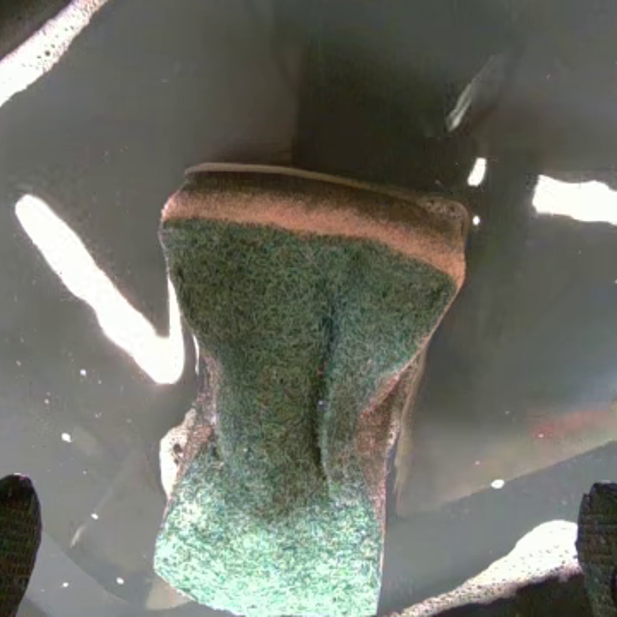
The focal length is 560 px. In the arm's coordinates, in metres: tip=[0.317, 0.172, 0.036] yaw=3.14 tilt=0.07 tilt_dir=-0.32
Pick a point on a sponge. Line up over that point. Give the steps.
Sponge: at (307, 362)
Where the gripper would land: (307, 473)
Offset right in the picture ≈ 0.000 m
Offset up in the picture ≈ 0.022 m
Picture right, in the arm's axes = (cos(yaw), sin(yaw)) = (cos(3.14), sin(3.14)) = (-1.000, 0.002)
Picture up, in the arm's axes = (-sin(yaw), cos(yaw)) = (-0.002, -1.000)
Move = offset right * picture right + offset up * picture up = 0.000 * (-1.000, 0.002) + 0.022 * (-0.002, -1.000) = (0.000, -0.022) m
Goal = tip + move = (0.317, 0.172) + (0.000, -0.022) = (0.317, 0.150) m
Distance to move = sqrt(0.000^2 + (-0.022)^2) = 0.022 m
Lined up already (within 0.02 m)? 0.022 >= 0.02, so no
